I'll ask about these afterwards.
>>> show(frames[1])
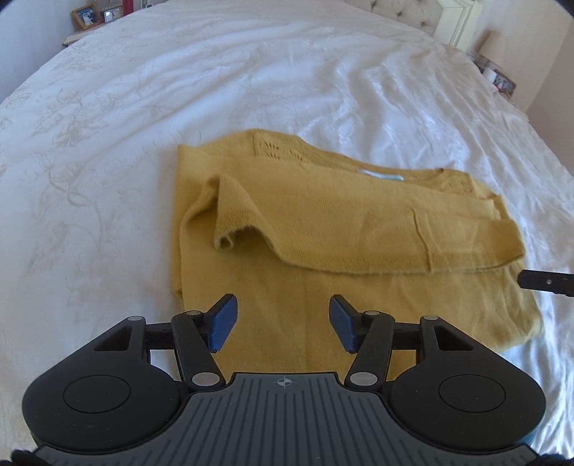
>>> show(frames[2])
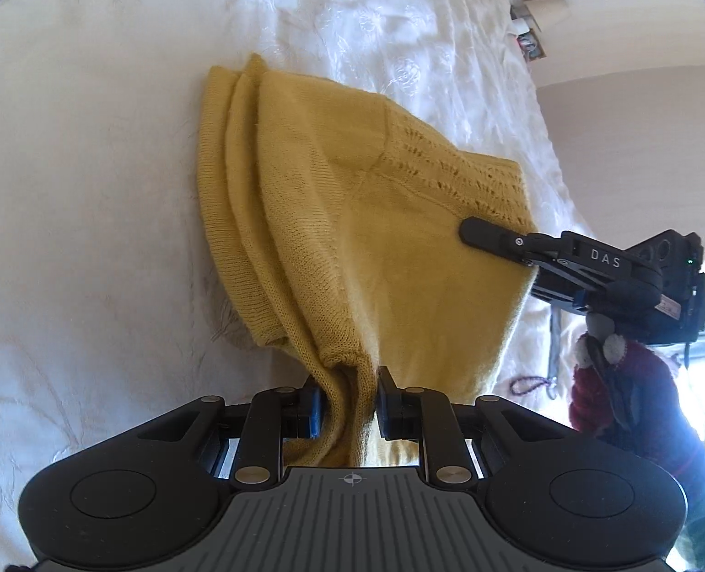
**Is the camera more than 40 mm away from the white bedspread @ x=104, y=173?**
yes

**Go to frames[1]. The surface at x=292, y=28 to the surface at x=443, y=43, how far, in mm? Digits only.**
1238

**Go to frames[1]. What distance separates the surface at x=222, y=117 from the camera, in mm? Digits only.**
284

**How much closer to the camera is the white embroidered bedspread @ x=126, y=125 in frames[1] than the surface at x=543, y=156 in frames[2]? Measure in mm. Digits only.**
425

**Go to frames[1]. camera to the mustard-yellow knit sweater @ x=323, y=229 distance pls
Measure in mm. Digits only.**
222

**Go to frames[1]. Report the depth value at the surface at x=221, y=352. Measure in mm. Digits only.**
163

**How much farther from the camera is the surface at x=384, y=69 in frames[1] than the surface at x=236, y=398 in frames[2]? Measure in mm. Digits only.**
375

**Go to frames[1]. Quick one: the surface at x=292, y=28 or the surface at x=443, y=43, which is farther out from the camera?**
surface at x=443, y=43

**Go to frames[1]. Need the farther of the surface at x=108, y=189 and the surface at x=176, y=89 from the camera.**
surface at x=176, y=89

